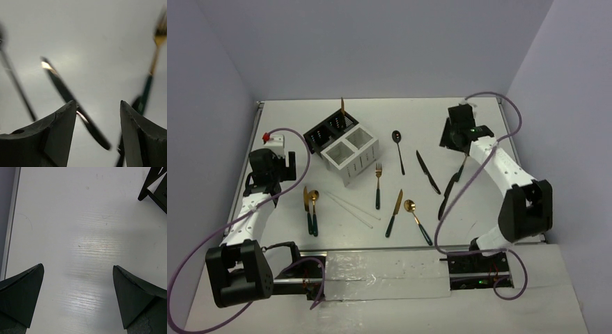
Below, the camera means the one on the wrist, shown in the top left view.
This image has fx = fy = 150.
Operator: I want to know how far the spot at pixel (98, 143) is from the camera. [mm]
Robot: About 301 mm from the camera.
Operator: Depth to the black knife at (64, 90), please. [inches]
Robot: Estimated at 11.8 in.
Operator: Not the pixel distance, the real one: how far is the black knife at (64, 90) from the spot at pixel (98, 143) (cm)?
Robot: About 12.5 cm.
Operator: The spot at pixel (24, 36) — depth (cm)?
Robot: Maybe 30.2 cm.
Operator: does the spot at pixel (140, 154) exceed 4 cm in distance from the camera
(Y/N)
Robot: Y
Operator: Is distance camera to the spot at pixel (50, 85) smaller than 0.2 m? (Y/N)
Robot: N
